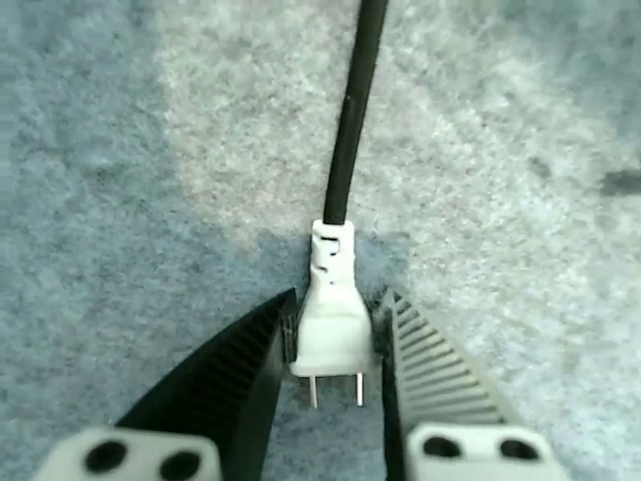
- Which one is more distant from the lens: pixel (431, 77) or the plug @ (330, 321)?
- the plug @ (330, 321)
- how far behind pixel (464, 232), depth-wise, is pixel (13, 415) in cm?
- 3.4 cm
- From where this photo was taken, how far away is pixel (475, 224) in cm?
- 10.3 cm
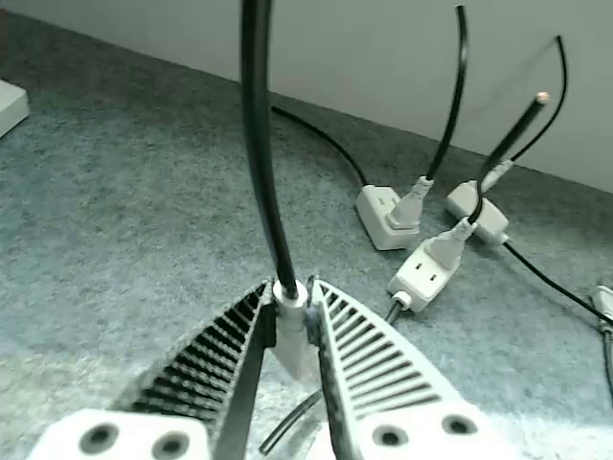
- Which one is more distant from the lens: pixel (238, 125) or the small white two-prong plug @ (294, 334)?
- pixel (238, 125)
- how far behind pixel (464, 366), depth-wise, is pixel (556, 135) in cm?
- 17.1 cm
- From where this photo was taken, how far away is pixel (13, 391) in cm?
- 18.5 cm
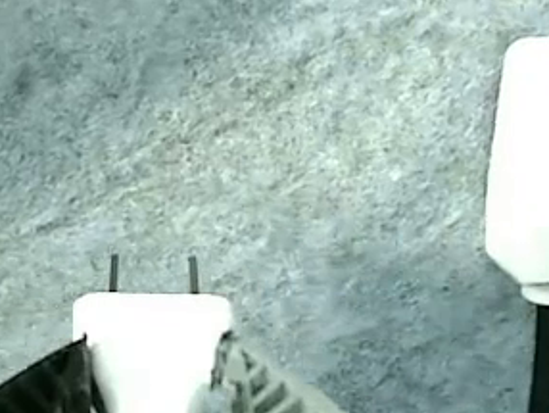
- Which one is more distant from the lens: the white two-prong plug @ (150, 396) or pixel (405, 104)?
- pixel (405, 104)
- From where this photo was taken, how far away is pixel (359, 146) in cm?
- 20.0 cm
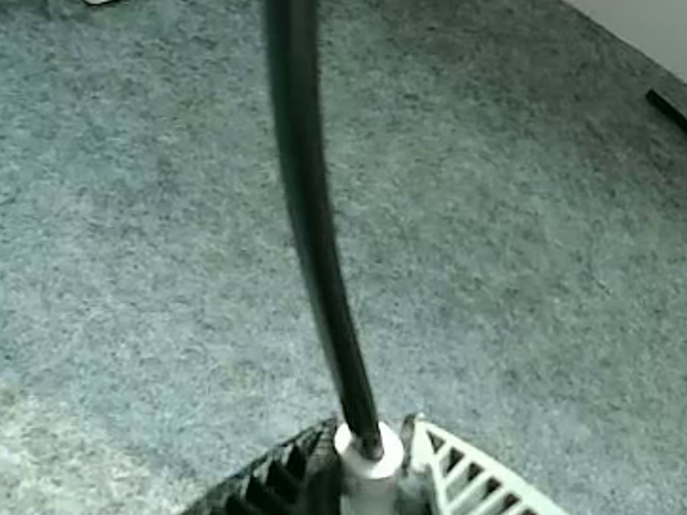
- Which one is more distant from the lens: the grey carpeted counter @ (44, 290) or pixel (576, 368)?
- pixel (576, 368)
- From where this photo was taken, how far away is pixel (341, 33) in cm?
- 30.0 cm
